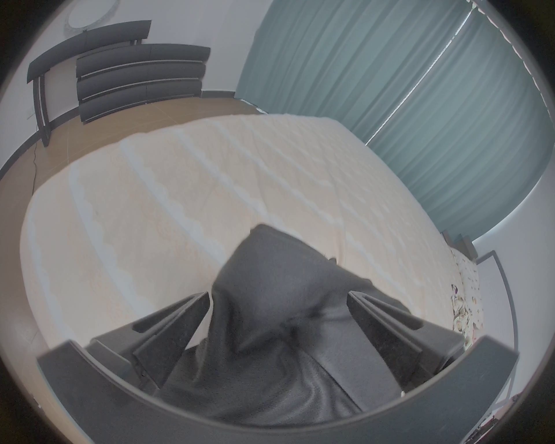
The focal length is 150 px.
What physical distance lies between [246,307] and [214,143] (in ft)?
0.74

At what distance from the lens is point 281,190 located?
0.707 feet

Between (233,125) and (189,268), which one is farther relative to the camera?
(233,125)

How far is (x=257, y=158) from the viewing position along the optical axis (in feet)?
0.76

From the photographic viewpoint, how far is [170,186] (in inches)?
5.37

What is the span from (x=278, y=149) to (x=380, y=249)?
281 mm

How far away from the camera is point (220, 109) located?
4.164 ft

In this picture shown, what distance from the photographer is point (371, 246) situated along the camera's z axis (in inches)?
9.61

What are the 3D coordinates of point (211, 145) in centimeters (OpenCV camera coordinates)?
(-9.9, -11.6, 20.0)

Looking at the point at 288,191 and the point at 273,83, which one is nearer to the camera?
the point at 288,191

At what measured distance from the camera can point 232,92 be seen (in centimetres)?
150.0

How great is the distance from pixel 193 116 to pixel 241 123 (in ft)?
3.91

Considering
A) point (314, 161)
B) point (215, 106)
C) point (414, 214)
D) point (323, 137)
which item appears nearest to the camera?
point (314, 161)

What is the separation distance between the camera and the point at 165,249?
106 millimetres

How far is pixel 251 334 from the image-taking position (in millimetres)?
81

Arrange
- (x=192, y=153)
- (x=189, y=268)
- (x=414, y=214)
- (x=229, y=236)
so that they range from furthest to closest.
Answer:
1. (x=414, y=214)
2. (x=192, y=153)
3. (x=229, y=236)
4. (x=189, y=268)

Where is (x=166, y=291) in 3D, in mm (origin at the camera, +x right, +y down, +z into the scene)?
(-84, 53, 91)

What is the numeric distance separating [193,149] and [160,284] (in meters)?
0.17

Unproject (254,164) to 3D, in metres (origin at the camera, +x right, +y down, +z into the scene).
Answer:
(-0.034, -0.089, 0.220)

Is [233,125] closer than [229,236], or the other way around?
[229,236]

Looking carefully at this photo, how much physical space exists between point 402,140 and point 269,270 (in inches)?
63.82

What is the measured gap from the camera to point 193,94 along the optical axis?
3.928 feet

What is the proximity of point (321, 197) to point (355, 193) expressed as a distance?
139mm
